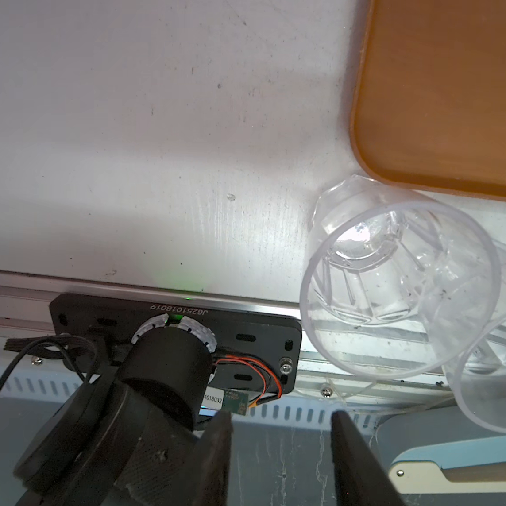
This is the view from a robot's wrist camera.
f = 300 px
How long is a straight line from the fingertips to the orange-brown tray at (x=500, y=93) in inches?

8.0in

